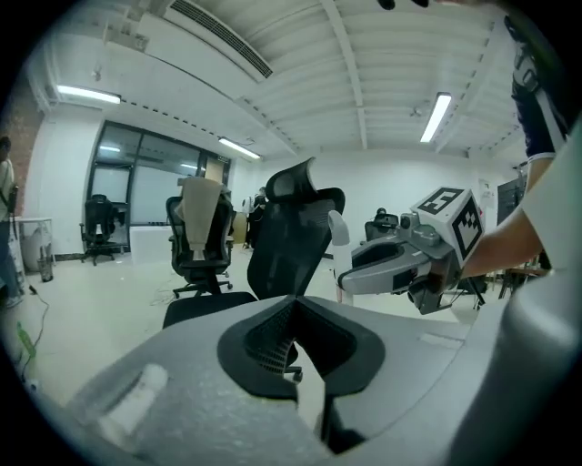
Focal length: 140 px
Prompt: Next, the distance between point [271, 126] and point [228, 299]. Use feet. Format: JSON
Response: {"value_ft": 10.4}

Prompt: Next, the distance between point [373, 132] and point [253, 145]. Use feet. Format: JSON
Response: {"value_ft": 9.9}

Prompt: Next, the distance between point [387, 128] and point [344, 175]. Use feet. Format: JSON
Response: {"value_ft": 4.5}

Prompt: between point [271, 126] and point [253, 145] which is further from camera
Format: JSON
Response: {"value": "point [253, 145]"}

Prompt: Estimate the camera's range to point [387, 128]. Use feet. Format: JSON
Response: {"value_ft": 6.6}

